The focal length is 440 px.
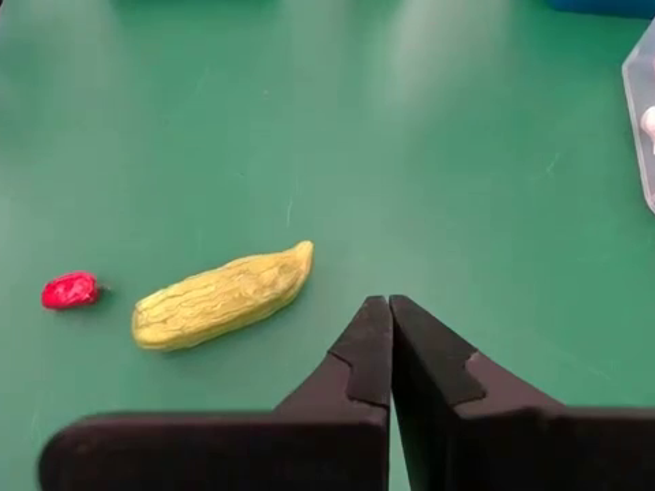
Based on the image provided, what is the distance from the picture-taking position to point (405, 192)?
0.369 meters

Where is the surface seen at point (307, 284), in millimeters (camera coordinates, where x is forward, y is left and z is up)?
(338, 15, -30)

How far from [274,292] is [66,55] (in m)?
0.316

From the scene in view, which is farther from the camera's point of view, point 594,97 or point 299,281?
point 594,97

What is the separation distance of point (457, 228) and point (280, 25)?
0.867ft

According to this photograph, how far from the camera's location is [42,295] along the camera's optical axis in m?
0.312

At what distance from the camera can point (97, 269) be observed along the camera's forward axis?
1.109 ft

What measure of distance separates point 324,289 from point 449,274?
9.9 centimetres

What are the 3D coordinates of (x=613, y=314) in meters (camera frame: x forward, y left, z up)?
(0.337, -0.223, -0.054)

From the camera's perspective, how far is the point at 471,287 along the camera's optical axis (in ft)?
1.120

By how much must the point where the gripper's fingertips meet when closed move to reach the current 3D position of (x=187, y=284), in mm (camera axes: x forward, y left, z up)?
(188, 106, -7)

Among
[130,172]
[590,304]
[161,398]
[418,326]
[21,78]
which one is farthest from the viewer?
[21,78]

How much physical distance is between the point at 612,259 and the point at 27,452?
450mm

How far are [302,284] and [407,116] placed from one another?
0.623ft

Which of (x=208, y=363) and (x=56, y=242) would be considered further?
(x=56, y=242)

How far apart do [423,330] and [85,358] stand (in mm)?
305

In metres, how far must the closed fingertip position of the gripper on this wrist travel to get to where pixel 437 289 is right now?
0.242

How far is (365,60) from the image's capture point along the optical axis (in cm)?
42.0

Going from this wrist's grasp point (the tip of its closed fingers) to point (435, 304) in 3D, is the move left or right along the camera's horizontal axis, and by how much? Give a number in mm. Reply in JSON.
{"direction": "right", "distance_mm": 70}

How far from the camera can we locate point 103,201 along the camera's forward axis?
0.359 meters

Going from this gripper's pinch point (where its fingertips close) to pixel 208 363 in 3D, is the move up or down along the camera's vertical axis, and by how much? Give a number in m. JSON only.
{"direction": "down", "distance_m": 0.065}

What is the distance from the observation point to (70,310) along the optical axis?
0.326 m

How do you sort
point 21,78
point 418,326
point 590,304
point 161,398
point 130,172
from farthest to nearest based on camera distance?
point 21,78 → point 130,172 → point 590,304 → point 161,398 → point 418,326

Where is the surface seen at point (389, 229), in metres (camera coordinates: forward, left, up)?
(0.356, -0.050, 0.013)

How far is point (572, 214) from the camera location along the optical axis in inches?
14.43

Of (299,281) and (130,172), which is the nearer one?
(299,281)

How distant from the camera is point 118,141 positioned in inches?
14.96
